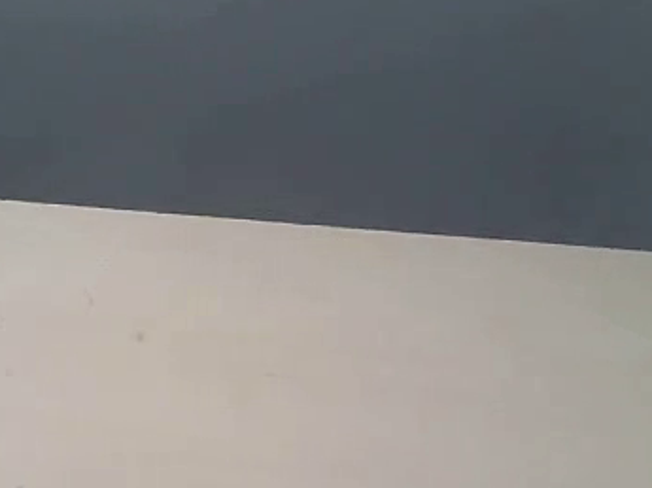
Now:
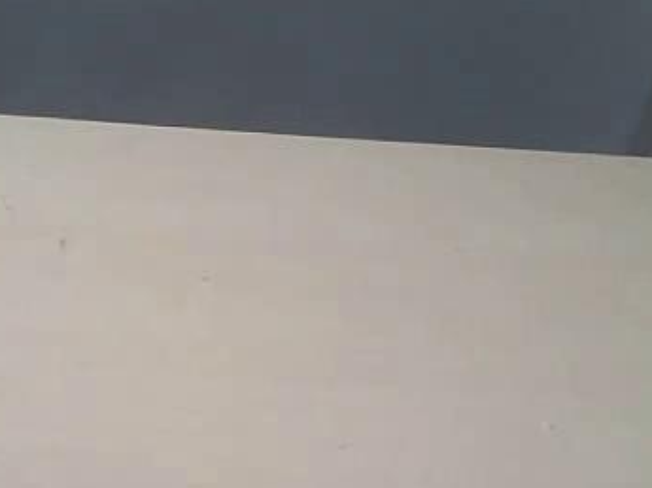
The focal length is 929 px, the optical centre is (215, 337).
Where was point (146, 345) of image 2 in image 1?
[215, 442]
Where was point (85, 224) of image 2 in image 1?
[160, 318]
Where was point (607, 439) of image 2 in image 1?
out of view
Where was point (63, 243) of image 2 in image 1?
[138, 337]
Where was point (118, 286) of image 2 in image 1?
[189, 382]
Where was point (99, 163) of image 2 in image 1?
[173, 257]
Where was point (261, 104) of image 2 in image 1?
[327, 188]
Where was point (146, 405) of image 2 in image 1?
out of view
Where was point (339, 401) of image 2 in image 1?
out of view
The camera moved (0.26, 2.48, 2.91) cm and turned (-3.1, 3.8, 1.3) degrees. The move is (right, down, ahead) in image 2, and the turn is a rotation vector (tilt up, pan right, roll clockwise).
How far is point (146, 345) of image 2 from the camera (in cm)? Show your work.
Same point in image 1: (215, 442)
Lens distortion: small
Corrected for the turn = (215, 442) rotated by (3.1, -3.8, -1.3) degrees = (155, 392)
Disparity in y = 392 − 345 = 47 px
Pixels from centre = 392 − 337 = 55 px
Depth = (focal length × move down − pixels from centre × move ahead) / disparity = (929 × 2.48 − 55 × 2.91) / 47 = (2303.92 − 160.05) / 47 = 2143.87 / 47 = 45.6 cm
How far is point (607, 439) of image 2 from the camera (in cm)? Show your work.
Same point in image 1: out of view, so can't triangulate
Depth by eye ≈ 41.1 cm
